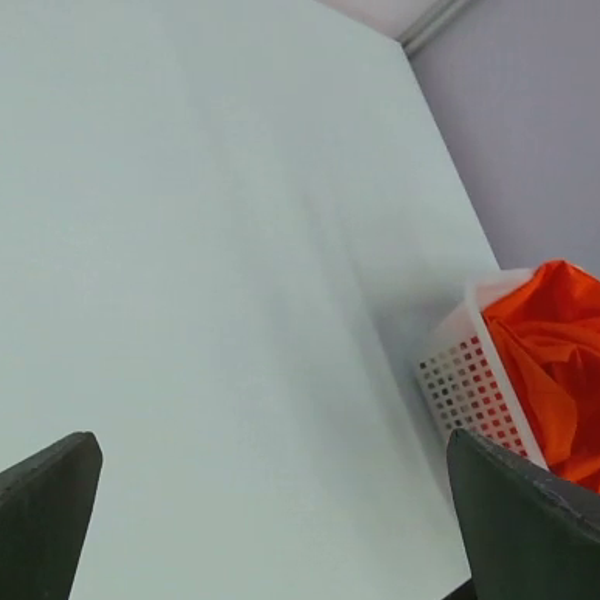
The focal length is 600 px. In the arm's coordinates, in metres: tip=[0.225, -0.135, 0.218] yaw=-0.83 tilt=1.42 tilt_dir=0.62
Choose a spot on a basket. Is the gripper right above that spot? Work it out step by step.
Basket: at (461, 369)
Where the gripper would land: (2, 569)
Gap right in the picture: about 0.339 m
Gap up in the picture: about 0.202 m
Picture right, in the arm's axes = (cos(yaw), sin(yaw)) = (cos(-0.83), sin(-0.83)) = (0.675, -0.738)
Picture up, in the arm's axes = (-sin(yaw), cos(yaw)) = (0.738, 0.675)
Move = gap right * picture right + gap up * picture up = 0.339 * (0.675, -0.738) + 0.202 * (0.738, 0.675) = (0.378, -0.114) m
Goal = tip + move = (0.225, -0.135) + (0.378, -0.114) = (0.603, -0.249) m
Distance to move = sqrt(0.378^2 + (-0.114)^2) = 0.395 m
Lined up (within 0.02 m)? 0.395 >= 0.02, so no
